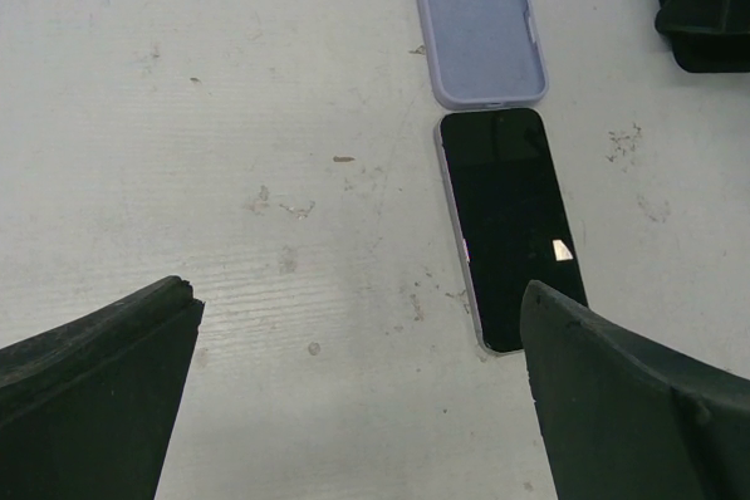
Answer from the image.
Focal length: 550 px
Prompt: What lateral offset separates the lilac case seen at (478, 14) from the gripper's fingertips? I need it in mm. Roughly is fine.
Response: 72 millimeters to the right

